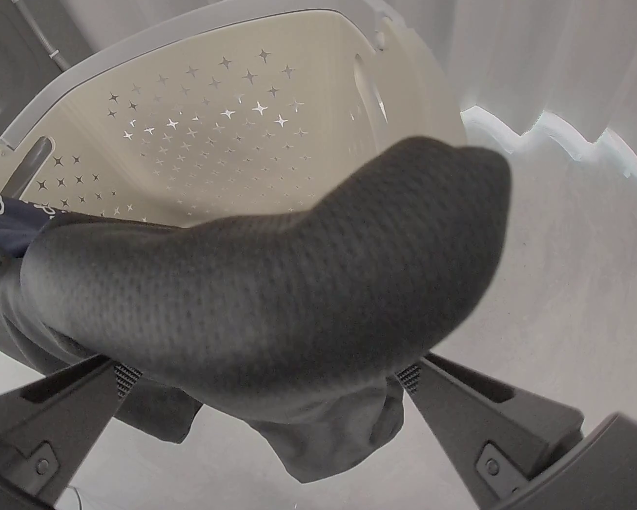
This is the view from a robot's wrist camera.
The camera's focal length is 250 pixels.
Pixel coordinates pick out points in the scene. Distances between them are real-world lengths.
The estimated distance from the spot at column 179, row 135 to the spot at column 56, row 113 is 7 inches.
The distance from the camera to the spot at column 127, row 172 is 12 inches.
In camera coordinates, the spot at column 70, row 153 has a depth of 8 inches.
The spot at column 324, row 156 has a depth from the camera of 12 inches.
